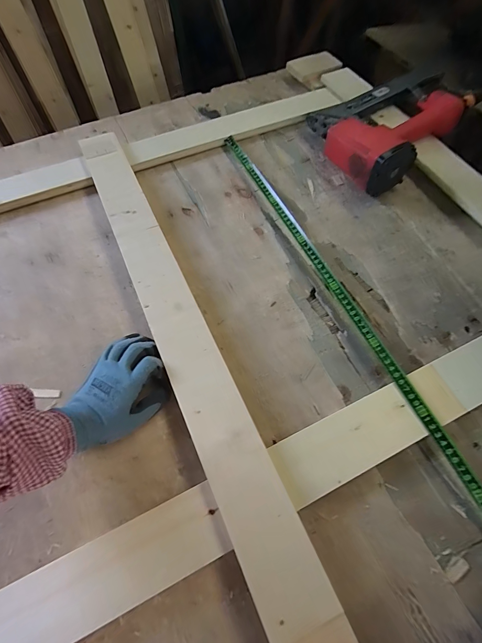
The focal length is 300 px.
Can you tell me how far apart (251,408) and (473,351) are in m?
0.305

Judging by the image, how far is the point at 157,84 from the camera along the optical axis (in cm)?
102.9

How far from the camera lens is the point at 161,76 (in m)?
1.008

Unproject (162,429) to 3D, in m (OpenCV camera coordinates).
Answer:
(-0.100, 0.137, 0.376)

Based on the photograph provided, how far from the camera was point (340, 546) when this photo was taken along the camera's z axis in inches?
12.79

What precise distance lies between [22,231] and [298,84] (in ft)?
2.234

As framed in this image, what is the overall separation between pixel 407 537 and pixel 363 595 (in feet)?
0.247

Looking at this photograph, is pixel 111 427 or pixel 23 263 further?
pixel 23 263

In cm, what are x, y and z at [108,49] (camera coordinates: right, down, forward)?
(-47.0, -96.1, 106.3)

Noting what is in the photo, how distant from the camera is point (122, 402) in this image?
35.0cm

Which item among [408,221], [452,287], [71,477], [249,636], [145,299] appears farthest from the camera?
[408,221]

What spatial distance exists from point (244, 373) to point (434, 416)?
0.239m

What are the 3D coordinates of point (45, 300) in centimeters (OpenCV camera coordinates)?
(-30.0, -3.2, 45.5)

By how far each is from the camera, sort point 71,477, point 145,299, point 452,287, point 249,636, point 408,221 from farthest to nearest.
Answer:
point 408,221 → point 452,287 → point 145,299 → point 71,477 → point 249,636

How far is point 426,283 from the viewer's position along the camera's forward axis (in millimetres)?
482

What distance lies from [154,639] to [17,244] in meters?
0.566

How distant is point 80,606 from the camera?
282mm

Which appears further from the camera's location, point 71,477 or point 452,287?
point 452,287

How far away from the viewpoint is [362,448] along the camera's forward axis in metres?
0.352

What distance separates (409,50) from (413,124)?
2.825 feet

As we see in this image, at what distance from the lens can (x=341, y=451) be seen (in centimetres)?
35.2

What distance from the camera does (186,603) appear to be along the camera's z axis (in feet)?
0.987

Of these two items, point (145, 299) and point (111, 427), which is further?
point (145, 299)
